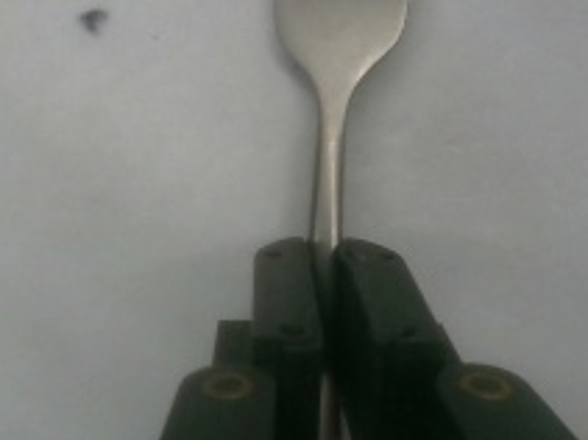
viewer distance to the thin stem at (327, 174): 10.5 cm
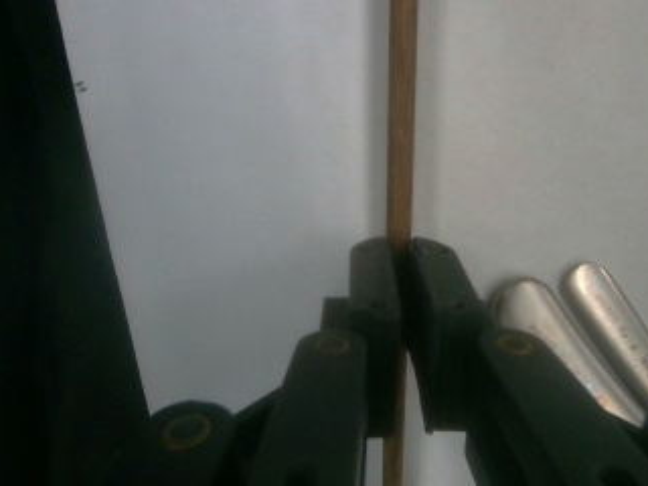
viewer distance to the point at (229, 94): 11.9 cm
